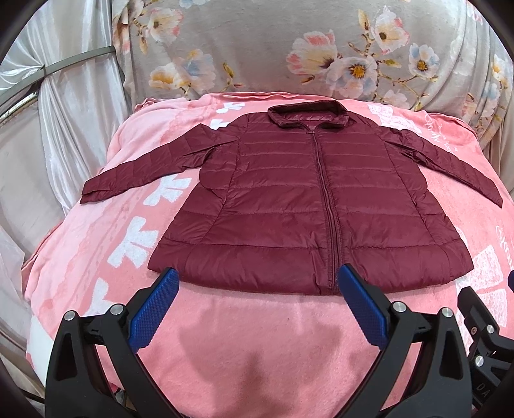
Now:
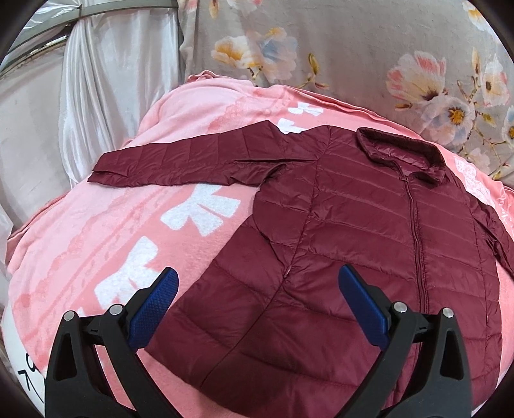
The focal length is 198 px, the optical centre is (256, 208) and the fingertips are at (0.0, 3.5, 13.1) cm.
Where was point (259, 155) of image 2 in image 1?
[198, 148]
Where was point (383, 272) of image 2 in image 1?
[288, 186]
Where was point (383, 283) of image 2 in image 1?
[288, 191]
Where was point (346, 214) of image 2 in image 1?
[259, 163]
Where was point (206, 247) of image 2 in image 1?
[175, 207]
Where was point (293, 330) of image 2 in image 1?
[231, 226]
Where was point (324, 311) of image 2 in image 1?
[249, 212]
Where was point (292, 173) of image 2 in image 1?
[221, 151]
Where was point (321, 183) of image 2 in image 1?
[241, 151]
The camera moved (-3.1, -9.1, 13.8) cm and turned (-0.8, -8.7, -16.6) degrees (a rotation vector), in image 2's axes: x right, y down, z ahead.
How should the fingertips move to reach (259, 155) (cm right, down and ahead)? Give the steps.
In image 1: (198, 148)
Lens distortion: too large to triangulate
Depth by eye ≈ 34.3 cm
Right of the camera = (x - centre x) · depth / focal length = (259 - 256) · 34.3 / 198 = 0.5 cm
Down from the camera = (y - centre y) · depth / focal length = (155 - 208) · 34.3 / 198 = -9.2 cm
From the fingertips = (right, down, depth) - fingertips = (0.5, -9.2, 34.3) - (0.0, 3.5, 13.1) = (0.5, -12.7, 21.2) cm
Is that point where the fingertips would close? no
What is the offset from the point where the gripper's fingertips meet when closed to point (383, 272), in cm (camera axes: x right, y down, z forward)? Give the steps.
In image 1: (288, 186)
Lens distortion: too large to triangulate
Depth by eye ≈ 18.0 cm
Right of the camera ≈ 14.2 cm
Down from the camera ≈ 7.2 cm
From the fingertips = (right, down, depth) - fingertips = (14.2, 7.2, 18.0) - (0.0, 3.5, 13.1) = (14.2, 3.7, 4.9) cm
Is that point where the fingertips would close? no
